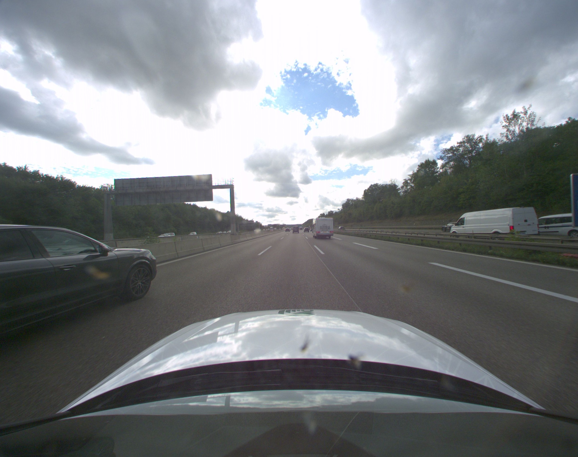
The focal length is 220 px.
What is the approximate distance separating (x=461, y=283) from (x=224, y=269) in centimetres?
734

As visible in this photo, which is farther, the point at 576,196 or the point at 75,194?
the point at 75,194

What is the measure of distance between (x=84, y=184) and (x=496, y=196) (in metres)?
94.4

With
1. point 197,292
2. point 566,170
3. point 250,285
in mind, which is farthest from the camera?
point 566,170

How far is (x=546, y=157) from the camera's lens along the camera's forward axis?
28.9m

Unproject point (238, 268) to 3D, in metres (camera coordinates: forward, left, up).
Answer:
(8.27, 2.09, -1.55)

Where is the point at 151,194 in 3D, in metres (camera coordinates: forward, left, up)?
(32.53, 21.26, 4.85)

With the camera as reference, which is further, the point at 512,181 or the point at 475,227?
the point at 512,181

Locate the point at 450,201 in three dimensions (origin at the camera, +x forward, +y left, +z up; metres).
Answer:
(40.52, -29.54, 4.68)

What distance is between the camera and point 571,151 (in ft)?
83.3

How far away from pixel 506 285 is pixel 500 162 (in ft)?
123

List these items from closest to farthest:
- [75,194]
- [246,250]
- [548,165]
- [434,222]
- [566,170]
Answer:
[246,250] < [566,170] < [548,165] < [434,222] < [75,194]

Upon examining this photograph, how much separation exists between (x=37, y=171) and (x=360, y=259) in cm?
8046

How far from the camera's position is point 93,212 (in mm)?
56988

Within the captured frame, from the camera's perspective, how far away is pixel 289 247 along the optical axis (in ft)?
53.8

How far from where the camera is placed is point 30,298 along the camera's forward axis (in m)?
2.88

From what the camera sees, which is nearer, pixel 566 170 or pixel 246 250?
pixel 246 250

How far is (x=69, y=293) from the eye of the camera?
10.9ft

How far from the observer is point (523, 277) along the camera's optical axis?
5958 mm

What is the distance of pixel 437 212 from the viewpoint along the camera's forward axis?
45.8 meters

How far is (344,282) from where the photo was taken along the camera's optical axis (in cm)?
587

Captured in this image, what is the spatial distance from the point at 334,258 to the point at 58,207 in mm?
62164

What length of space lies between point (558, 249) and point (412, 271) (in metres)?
5.99
